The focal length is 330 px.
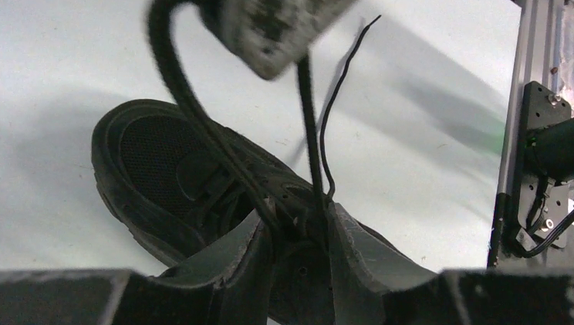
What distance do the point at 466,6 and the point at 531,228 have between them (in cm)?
28.9

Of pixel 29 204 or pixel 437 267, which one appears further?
pixel 437 267

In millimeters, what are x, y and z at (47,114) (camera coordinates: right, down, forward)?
(-170, -34, 244)

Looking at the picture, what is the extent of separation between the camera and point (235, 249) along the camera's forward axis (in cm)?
9.0

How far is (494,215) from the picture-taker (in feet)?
1.09

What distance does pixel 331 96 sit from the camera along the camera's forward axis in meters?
0.32

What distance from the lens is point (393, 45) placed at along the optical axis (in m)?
0.36

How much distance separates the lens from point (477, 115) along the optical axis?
14.50 inches

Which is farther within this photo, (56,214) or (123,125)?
(56,214)

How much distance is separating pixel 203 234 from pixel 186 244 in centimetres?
1.2

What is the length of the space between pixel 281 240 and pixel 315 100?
6.88 inches

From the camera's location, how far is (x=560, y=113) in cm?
39.3

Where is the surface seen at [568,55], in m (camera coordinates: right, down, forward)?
(0.399, -0.151, 0.449)

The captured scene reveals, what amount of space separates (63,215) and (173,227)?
0.10 m

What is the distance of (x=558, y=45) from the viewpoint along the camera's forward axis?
45.0 cm

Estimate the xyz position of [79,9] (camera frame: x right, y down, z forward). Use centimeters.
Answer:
(-16.6, -12.2, 27.4)

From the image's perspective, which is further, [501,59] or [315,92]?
[501,59]

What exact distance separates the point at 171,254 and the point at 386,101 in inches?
9.75

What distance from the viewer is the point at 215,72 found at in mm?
290

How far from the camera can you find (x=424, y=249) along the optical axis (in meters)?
0.30

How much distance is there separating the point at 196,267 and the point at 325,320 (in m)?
0.11

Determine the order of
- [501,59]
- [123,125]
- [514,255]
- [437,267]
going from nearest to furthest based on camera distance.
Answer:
[123,125], [437,267], [514,255], [501,59]

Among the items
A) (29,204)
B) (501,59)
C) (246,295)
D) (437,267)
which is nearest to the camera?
(246,295)
